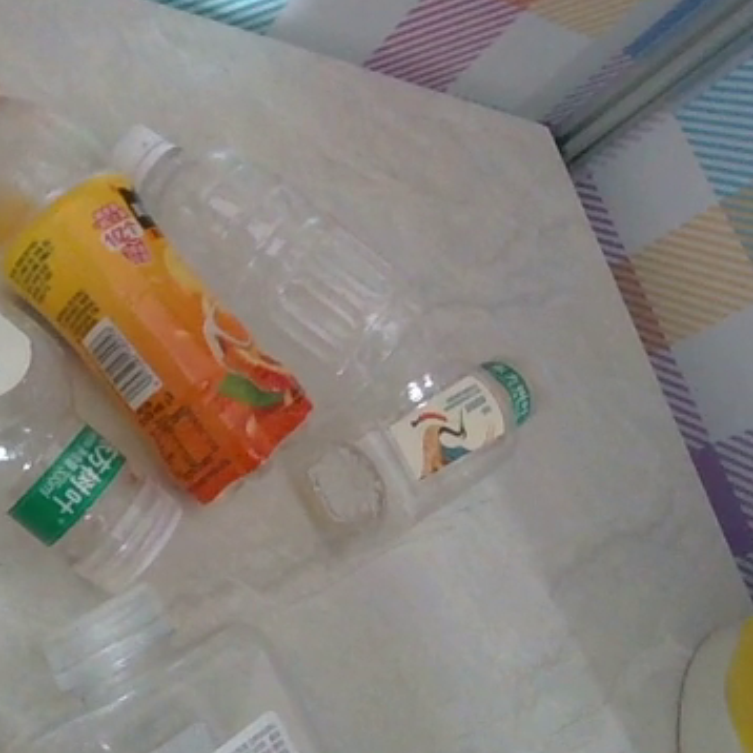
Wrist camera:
Input: To guide a person at the camera from the orange-labelled bottle located at column 152, row 348 to the short bottle located at column 425, row 444, do I say go right or left?
Output: right
Input: If the image were rotated 90 degrees counterclockwise, would the orange-labelled bottle located at column 152, row 348 be above or below the short bottle located at column 425, row 444?
Output: below
